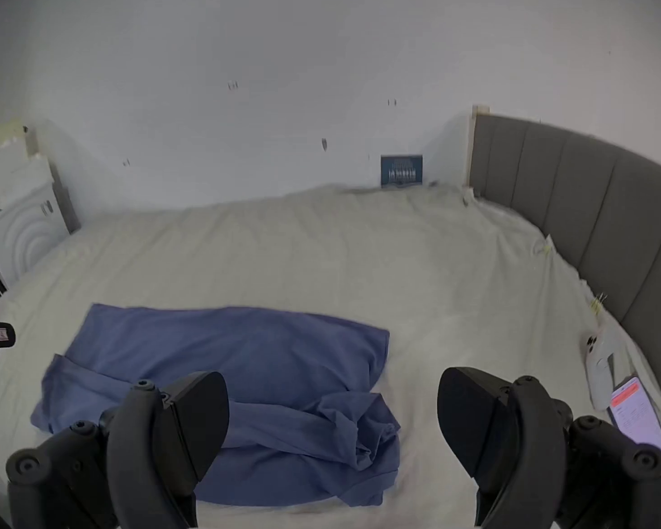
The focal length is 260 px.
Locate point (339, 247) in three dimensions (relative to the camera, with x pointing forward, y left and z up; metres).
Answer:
(0.585, -0.020, 0.040)

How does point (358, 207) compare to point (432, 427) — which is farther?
point (358, 207)

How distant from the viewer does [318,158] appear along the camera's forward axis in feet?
3.199

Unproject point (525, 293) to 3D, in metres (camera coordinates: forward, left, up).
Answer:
(0.382, -0.358, -0.056)

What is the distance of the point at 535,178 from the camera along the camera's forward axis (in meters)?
0.496

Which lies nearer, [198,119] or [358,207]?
[358,207]

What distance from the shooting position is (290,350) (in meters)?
0.340

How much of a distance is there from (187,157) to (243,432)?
1100mm

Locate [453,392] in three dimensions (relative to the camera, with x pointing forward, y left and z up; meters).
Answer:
(0.090, -0.050, -0.054)

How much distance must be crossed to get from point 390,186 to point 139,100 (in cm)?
120.5

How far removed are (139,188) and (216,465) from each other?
1.294m

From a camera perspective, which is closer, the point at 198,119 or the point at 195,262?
the point at 195,262

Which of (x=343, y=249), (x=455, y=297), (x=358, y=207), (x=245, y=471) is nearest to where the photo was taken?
(x=245, y=471)

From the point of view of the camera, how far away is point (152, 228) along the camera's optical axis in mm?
837

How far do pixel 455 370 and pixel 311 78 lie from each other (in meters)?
1.026

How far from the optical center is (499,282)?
418 mm

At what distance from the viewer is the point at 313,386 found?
295mm

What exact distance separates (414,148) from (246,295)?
867 millimetres

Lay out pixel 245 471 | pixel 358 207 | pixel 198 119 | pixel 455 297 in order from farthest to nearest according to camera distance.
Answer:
pixel 198 119 → pixel 358 207 → pixel 455 297 → pixel 245 471

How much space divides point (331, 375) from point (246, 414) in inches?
4.51

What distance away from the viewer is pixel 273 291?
480 millimetres

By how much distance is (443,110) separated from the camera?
0.844m

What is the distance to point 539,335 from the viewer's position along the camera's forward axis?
0.310 metres
